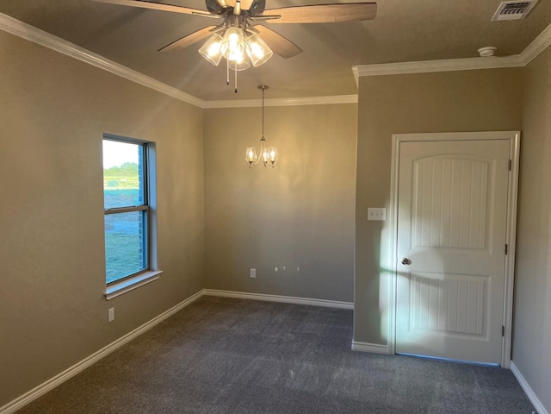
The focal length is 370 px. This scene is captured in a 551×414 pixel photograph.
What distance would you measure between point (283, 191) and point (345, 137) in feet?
3.33

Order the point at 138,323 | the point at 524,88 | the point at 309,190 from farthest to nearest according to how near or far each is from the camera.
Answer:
the point at 309,190 > the point at 138,323 > the point at 524,88

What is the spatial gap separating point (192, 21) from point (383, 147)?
1877mm

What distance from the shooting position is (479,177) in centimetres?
311

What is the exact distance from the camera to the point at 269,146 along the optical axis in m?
4.76

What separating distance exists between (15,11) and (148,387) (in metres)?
2.70

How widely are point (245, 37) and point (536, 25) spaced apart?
1977mm

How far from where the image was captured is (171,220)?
14.1ft

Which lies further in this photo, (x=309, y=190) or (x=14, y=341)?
(x=309, y=190)

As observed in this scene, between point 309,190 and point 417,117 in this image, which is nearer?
point 417,117

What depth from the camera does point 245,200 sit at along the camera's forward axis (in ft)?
16.1

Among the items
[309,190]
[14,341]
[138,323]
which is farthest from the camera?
[309,190]

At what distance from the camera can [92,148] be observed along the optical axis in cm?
311

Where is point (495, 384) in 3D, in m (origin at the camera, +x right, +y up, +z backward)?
(1.71, -1.38, -2.88)

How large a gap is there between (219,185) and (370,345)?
9.01ft

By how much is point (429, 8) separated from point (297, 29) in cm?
83

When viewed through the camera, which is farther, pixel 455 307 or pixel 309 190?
pixel 309 190

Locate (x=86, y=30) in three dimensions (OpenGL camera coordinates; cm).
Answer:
(-131, 122, -257)

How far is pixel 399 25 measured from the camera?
2434mm

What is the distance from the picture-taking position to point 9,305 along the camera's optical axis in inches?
97.2

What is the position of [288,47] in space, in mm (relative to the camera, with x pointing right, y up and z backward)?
(71, 851, -1983)

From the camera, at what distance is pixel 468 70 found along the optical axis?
10.2 ft

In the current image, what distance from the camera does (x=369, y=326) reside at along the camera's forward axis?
345 cm
